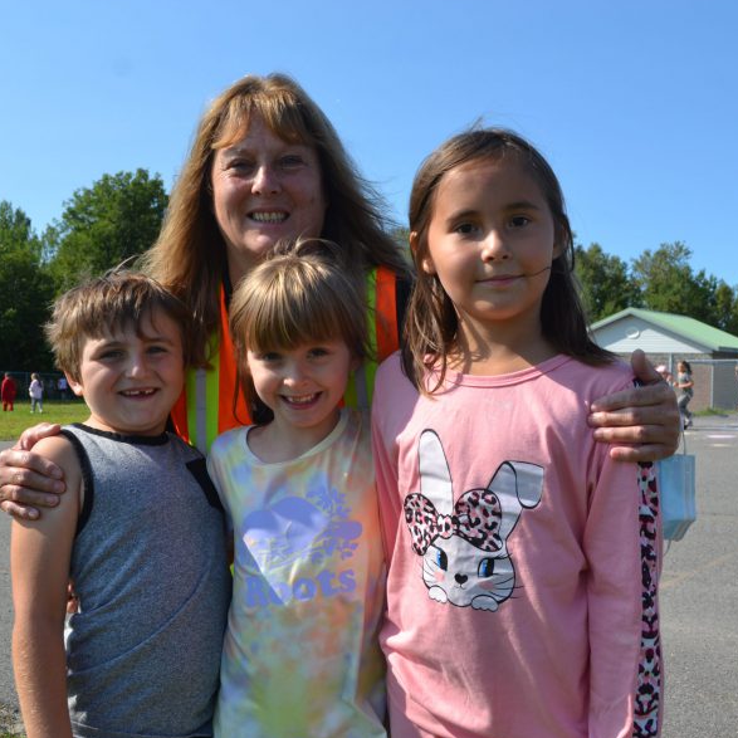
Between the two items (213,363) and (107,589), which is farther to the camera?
(213,363)

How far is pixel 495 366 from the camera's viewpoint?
2.02m

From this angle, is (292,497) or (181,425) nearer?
(292,497)

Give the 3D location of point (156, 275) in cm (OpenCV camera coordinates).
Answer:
(-71, -31, 276)

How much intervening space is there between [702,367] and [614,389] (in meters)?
33.5

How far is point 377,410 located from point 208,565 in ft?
1.94

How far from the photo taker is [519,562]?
182 centimetres

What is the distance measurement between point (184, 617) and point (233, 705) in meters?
0.25

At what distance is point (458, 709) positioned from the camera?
6.11 feet

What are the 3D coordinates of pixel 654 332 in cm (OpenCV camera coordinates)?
(1293, -165, 3730)

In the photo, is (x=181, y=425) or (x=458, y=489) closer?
(x=458, y=489)

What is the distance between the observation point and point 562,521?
180cm

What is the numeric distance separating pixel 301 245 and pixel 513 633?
1246 mm

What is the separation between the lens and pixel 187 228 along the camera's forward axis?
2.81 meters

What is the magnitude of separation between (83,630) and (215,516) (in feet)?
1.38

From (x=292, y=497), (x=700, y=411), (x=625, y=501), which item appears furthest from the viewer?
(x=700, y=411)

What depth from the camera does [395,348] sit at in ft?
7.94

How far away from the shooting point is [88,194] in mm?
53040

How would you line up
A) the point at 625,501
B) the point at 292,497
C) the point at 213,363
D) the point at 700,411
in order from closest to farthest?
1. the point at 625,501
2. the point at 292,497
3. the point at 213,363
4. the point at 700,411

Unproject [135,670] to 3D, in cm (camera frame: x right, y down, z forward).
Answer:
(-56, 73, 198)

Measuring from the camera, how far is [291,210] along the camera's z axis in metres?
2.61

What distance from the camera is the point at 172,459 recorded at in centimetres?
223

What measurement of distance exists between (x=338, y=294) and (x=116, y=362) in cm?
62
